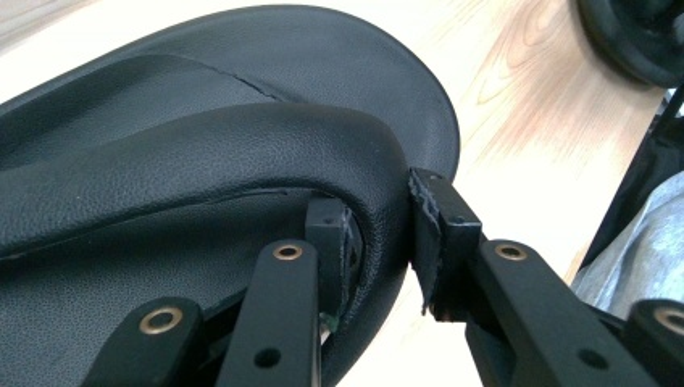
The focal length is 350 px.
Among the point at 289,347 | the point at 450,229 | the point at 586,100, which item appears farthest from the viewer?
the point at 586,100

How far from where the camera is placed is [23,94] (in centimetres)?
12.0

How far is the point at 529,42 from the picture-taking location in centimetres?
27.2

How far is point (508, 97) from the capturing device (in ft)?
0.833

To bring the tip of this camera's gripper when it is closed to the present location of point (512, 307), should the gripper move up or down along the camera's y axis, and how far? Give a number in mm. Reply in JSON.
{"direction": "down", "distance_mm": 17}

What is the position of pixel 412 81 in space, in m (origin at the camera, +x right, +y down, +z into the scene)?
(0.027, -0.044, 0.137)

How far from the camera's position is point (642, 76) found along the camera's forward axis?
28.5cm

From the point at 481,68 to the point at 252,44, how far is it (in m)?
0.184

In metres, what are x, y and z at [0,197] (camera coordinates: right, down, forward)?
(-0.070, 0.001, 0.072)

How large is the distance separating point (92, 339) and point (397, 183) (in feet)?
0.323

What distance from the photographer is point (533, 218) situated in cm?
23.8

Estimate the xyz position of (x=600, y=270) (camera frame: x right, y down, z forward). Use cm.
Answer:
(17.6, 5.2, 23.7)

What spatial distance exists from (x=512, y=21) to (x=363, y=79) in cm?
20.5

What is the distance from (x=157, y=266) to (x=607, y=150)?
31.9cm

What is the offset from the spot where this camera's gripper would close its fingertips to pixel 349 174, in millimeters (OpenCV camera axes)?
(-8, -6, -25)

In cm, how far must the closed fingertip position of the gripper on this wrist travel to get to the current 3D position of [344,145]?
2.9

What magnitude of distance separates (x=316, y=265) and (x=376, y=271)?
2.5 cm

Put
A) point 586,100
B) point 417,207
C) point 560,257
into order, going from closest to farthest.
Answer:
point 417,207 → point 560,257 → point 586,100

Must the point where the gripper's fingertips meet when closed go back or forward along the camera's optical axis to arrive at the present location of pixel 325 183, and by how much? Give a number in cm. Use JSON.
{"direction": "back", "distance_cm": 2.8}

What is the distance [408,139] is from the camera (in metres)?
0.135

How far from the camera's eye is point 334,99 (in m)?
0.136

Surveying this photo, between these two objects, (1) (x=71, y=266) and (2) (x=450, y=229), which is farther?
(1) (x=71, y=266)

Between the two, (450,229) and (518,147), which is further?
(518,147)

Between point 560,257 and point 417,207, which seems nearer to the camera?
point 417,207

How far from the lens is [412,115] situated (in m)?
0.136

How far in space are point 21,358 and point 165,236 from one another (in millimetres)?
50

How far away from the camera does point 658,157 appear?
11.20 inches
